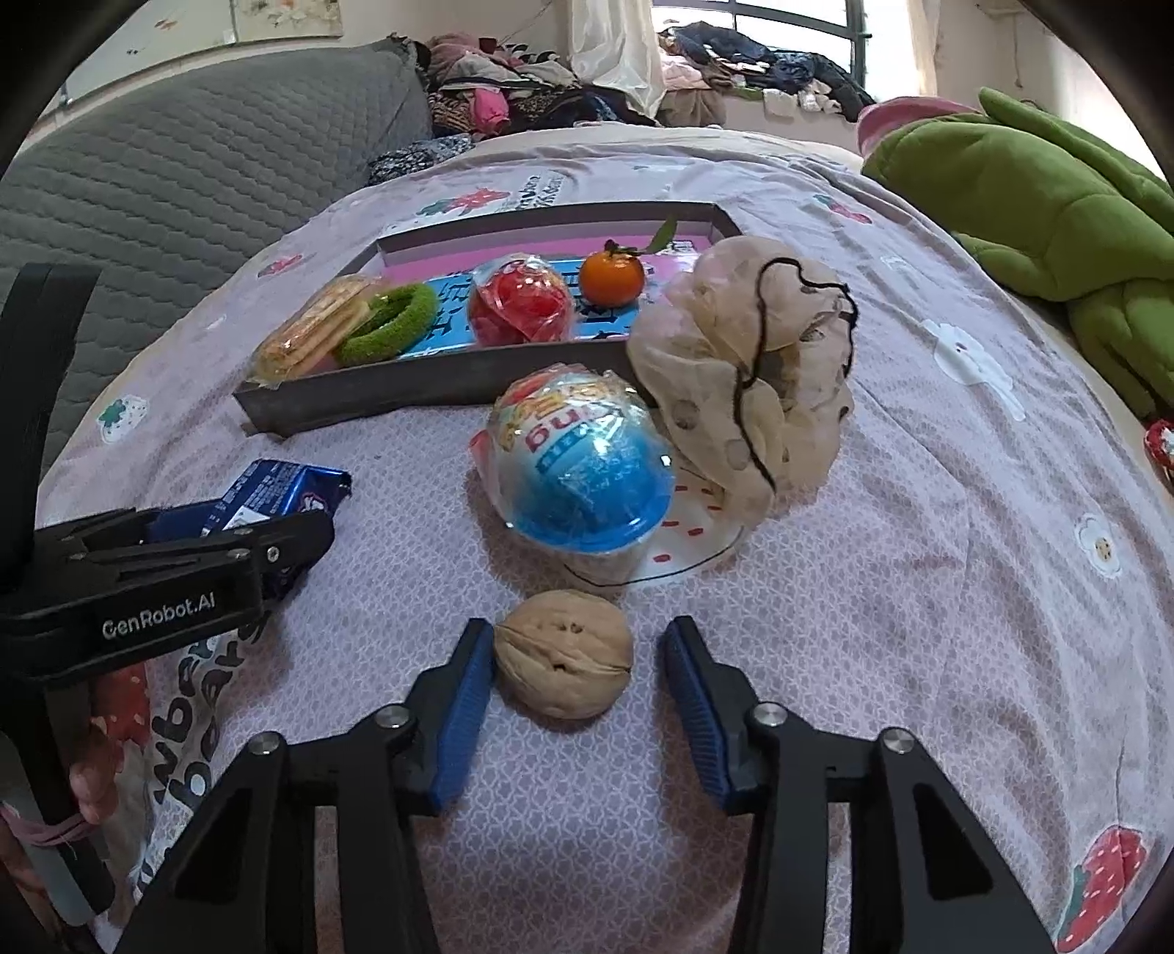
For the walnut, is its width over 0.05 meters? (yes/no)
No.

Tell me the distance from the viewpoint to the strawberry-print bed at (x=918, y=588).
0.118 meters.

